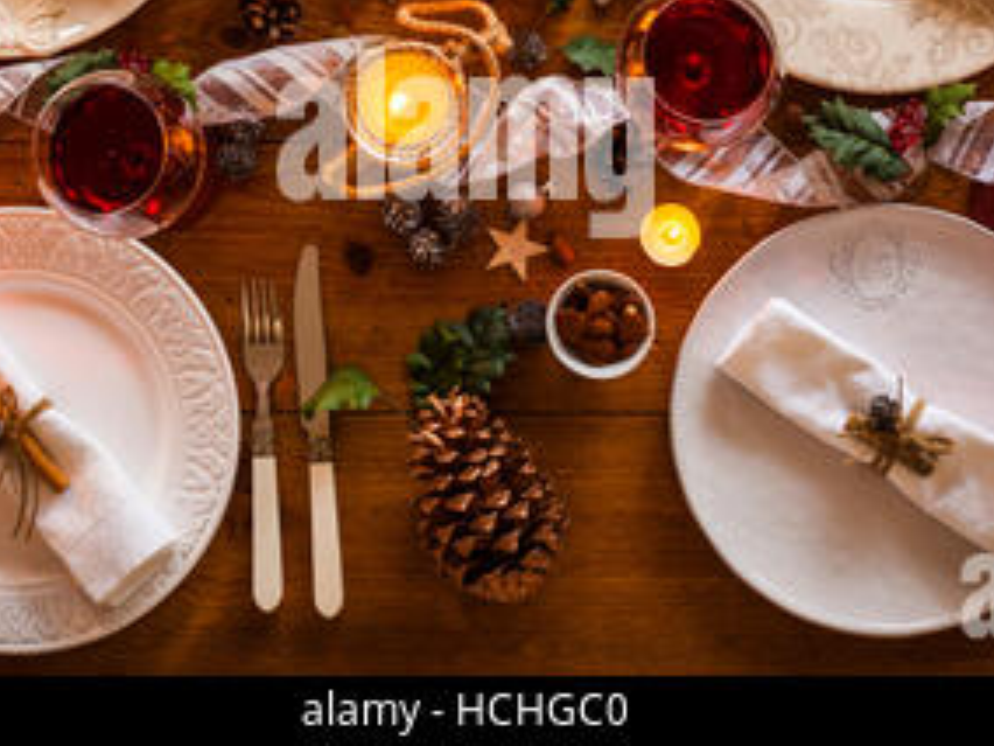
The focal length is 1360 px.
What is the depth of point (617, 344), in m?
0.81
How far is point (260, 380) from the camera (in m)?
0.82
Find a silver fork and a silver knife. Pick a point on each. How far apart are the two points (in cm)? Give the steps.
Silver fork: at (264, 436), depth: about 81.8 cm
Silver knife: at (320, 443), depth: about 81.9 cm
Gap across the image: about 3.4 cm
Depth gap = 81.9 - 81.8 = 0.1 cm
Total distance = sqrt(gap across the image^2 + depth gap^2) = sqrt(3.4^2 + 0.1^2) = 3.4 cm
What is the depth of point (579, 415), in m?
0.83
